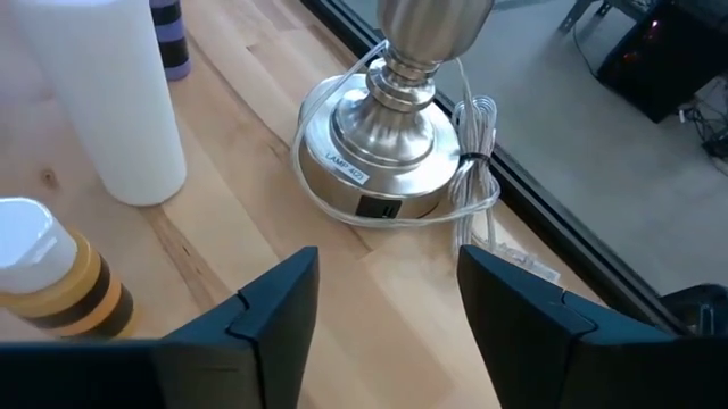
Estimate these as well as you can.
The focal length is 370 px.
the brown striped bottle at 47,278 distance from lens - 125 mm.
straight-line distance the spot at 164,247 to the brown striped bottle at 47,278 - 101 mm.
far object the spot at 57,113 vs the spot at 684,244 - The spot at 684,244.
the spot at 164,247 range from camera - 225 mm.
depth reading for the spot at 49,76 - 158 mm.
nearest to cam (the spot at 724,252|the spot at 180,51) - The spot at 180,51.
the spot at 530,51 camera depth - 2239 mm.
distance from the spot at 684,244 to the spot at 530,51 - 1334 mm.
